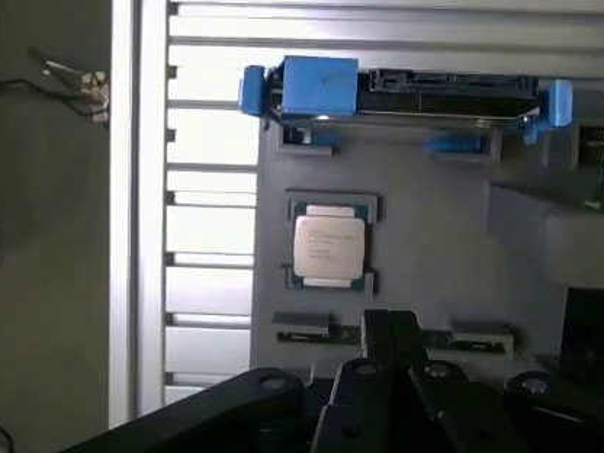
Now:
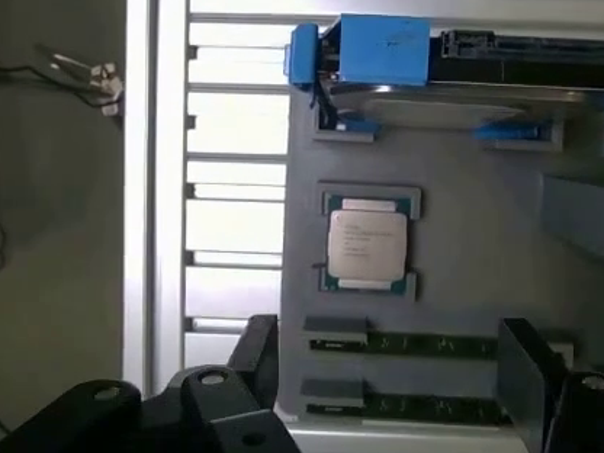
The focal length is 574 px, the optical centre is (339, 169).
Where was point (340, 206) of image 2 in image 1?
[305, 212]
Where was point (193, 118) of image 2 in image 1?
[173, 131]
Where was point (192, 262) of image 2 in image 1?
[172, 262]
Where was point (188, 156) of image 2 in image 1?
[168, 166]
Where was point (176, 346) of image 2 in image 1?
[158, 339]
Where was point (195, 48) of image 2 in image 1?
[174, 68]
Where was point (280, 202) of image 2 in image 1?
[252, 208]
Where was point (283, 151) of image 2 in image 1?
[254, 162]
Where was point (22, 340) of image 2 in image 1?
[15, 340]
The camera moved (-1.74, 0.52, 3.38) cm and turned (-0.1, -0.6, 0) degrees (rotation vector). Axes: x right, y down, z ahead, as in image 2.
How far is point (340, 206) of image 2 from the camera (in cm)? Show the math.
In image 1: (305, 212)
Lens distortion: small
With the camera's turn undone = (305, 212) rotated by (0.1, 0.6, 0) degrees = (311, 211)
Disparity in x = 311 - 340 = -29 px
Pixels from centre = 311 - 339 = -28 px
Depth = (focal length * move right - pixels from centre * move ahead) / disparity = (574 * (-1.74) - (-28) * 3.38) / (-29) = (-998.76 - (-94.64)) / (-29) = -904.12 / (-29) = 31.2 cm
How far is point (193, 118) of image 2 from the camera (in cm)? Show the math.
In image 1: (173, 131)
Lens distortion: small
With the camera's turn undone = (173, 131) rotated by (0.1, 0.6, 0) degrees = (179, 130)
Disparity in x = 179 - 193 = -14 px
Pixels from centre = 179 - 339 = -160 px
Depth = (focal length * move right - pixels from centre * move ahead) / disparity = (574 * (-1.74) - (-160) * 3.38) / (-14) = (-998.76 - (-540.8)) / (-14) = -457.96 / (-14) = 32.7 cm
